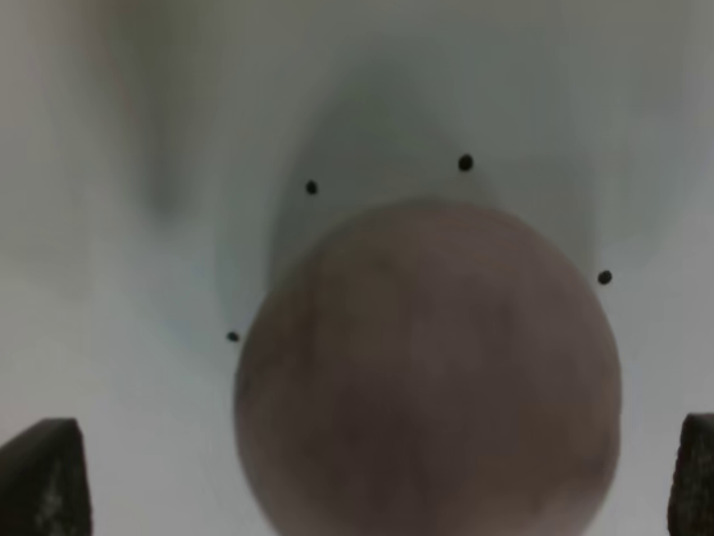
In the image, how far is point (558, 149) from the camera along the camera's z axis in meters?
0.148

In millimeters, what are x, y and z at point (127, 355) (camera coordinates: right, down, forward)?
(-46, 18, 159)

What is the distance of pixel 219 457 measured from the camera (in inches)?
6.38

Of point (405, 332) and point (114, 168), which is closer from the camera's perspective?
point (405, 332)

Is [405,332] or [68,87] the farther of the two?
[68,87]

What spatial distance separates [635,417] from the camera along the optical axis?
0.514ft

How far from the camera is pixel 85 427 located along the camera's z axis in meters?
0.162

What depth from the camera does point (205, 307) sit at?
0.156 meters

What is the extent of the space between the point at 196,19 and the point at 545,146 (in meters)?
0.069

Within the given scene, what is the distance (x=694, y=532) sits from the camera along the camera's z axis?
11.0 cm

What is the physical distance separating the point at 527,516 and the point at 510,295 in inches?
1.17

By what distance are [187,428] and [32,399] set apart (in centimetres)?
3.2

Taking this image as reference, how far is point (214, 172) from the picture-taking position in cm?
15.1

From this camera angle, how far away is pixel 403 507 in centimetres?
10.1

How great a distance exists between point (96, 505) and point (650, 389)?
11.6 cm

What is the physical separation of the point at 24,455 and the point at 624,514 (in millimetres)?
118

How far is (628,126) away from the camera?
0.480 feet

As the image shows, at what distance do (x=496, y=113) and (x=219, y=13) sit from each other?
55 millimetres

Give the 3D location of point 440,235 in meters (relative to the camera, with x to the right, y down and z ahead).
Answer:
(0.012, -0.005, 0.112)

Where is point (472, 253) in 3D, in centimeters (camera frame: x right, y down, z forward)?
(1.6, -0.2, 11.1)

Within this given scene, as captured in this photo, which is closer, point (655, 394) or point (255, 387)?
point (255, 387)
